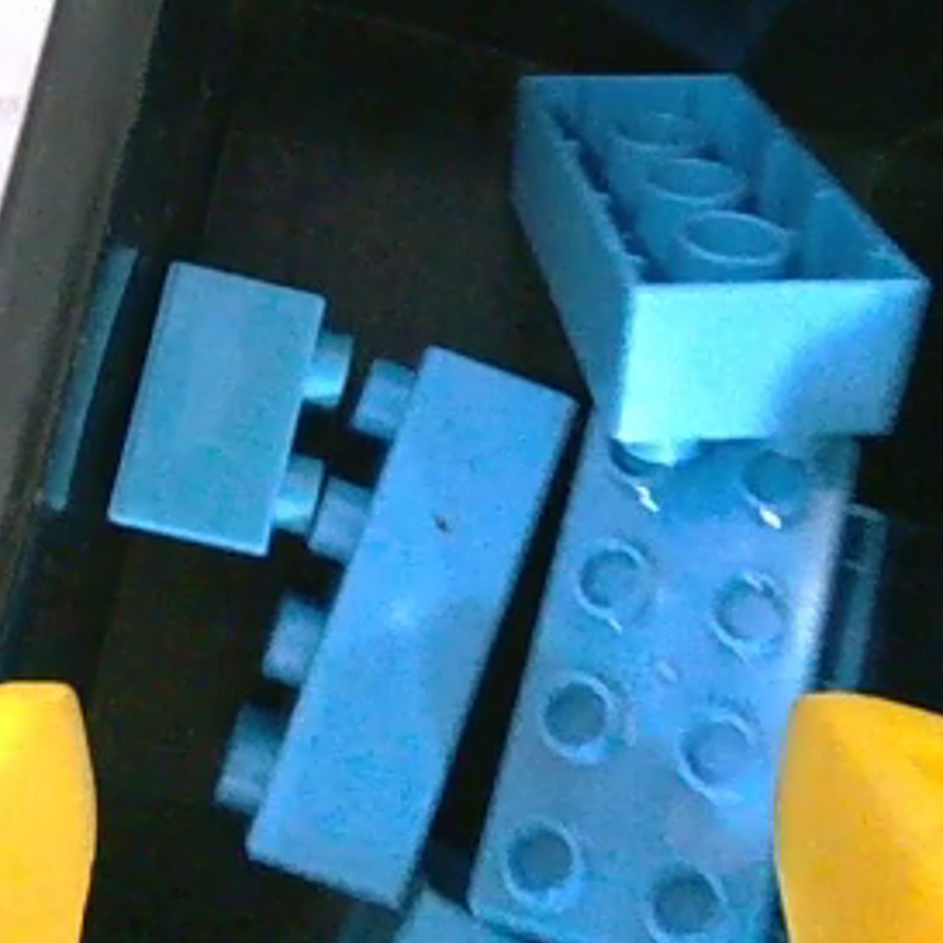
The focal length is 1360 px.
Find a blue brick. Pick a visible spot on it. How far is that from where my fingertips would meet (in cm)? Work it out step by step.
Where the fingertips would meet: pixel (437, 764), depth ≈ 9.5 cm
Blue brick: pixel (240, 364), depth ≈ 16.2 cm
Ahead = object depth − fingertip depth = 16.2 − 9.5 = 6.7 cm
Right of the fingertips ≈ -2.3 cm
Down from the fingertips ≈ -2.7 cm
Distance = √(ahead² + right² + down²) = √(6.7² + (-2.3)² + (-2.7)²) = 7.6 cm
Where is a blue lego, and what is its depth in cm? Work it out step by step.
Pixel: (340, 782)
Edges: (299, 872), (478, 364)
Size in the image = √((478 − 299)² + (872 − 364)²) = 539 px
Real size ≈ 6.3 cm
Distance = focal length × real size ÷ size in the image = 1360 × 6.3 ÷ 539 = 15.9 cm
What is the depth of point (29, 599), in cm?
12.1
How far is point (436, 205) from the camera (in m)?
0.20
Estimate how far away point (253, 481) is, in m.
0.16
